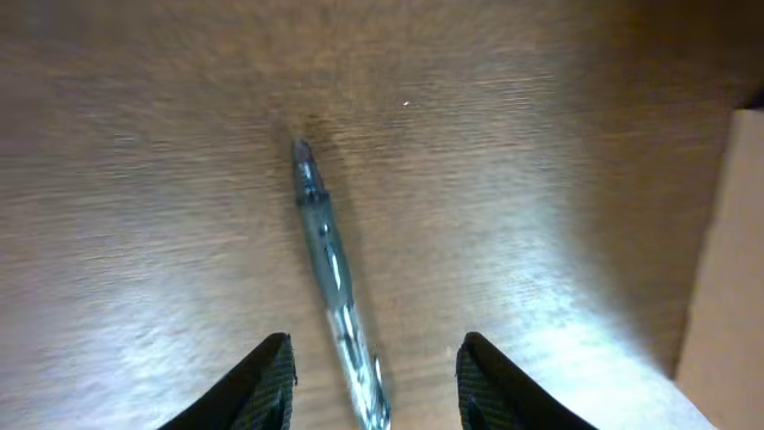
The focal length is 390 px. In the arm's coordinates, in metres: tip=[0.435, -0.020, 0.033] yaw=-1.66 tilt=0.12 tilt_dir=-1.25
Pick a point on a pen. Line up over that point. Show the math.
Pen: pixel (325, 258)
Spot straight below the gripper: (367, 260)
Error right in the image ≈ -0.014 m
Error up in the image ≈ 0.005 m
Image right, in the arm's axes = (cos(yaw), sin(yaw)) = (cos(-1.66), sin(-1.66)) = (-0.089, -0.996)
Image up, in the arm's axes = (-sin(yaw), cos(yaw)) = (0.996, -0.089)
Move = error right × image right + error up × image up = -0.014 × (-0.089, -0.996) + 0.005 × (0.996, -0.089) = (0.006, 0.013) m
New position = tip + move = (0.435, -0.020) + (0.006, 0.013) = (0.441, -0.007) m
Length of the move = √(0.006² + 0.013²) = 0.014 m
Lined up to begin with (within 0.02 m)? 0.014 < 0.02, so yes
